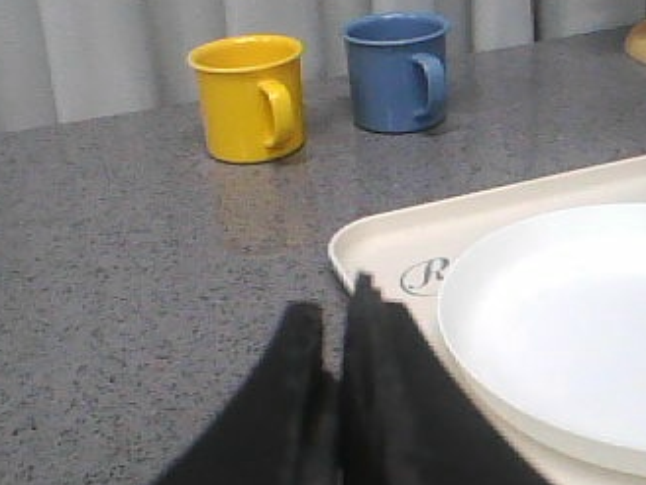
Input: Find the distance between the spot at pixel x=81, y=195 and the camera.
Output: 61.4 cm
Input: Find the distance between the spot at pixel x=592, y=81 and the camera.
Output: 71.8 cm
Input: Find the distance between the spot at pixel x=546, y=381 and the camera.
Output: 39.1 cm
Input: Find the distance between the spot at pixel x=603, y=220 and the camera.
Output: 47.8 cm
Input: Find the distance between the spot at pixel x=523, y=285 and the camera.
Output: 45.4 cm
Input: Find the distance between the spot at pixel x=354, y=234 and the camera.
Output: 50.9 cm
